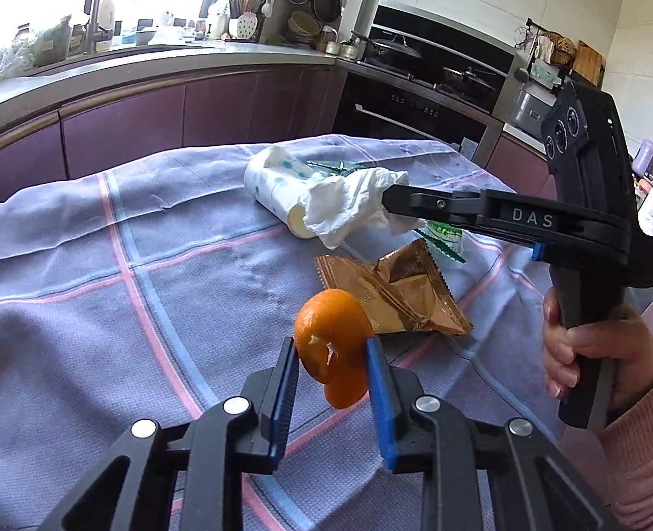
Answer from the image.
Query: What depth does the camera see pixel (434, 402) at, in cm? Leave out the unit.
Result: 7.7
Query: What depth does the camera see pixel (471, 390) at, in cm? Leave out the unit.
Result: 18.3
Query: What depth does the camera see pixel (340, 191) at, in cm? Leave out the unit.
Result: 19.4
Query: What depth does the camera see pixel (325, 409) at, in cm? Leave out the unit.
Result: 15.3
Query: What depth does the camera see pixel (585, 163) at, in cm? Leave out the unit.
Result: 12.5
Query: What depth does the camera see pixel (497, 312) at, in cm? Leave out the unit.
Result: 25.2
